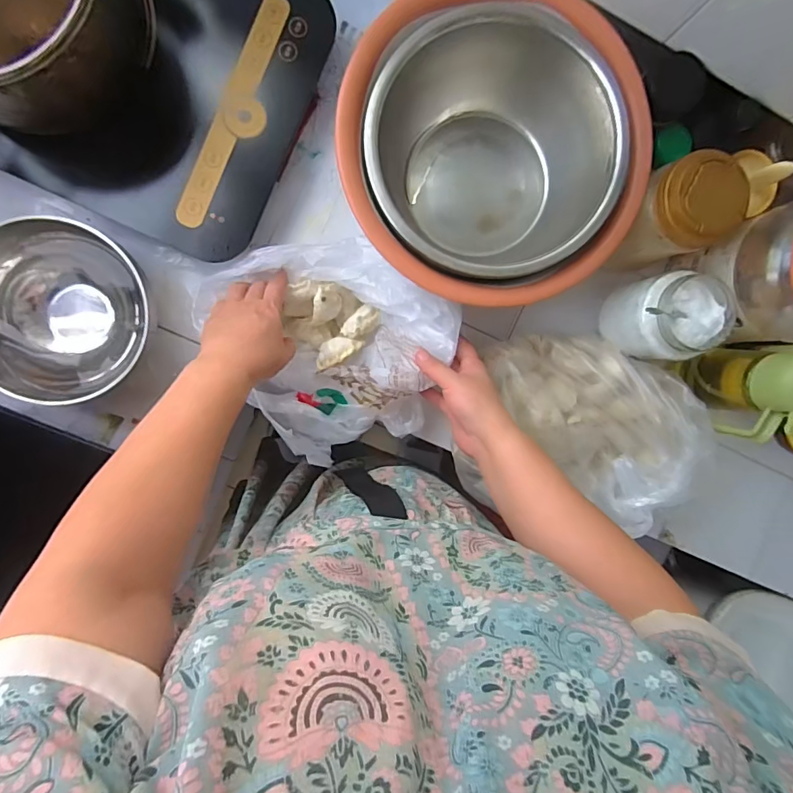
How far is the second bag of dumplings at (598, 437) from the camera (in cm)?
53.8
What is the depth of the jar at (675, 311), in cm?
53.6
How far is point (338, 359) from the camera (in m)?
0.468
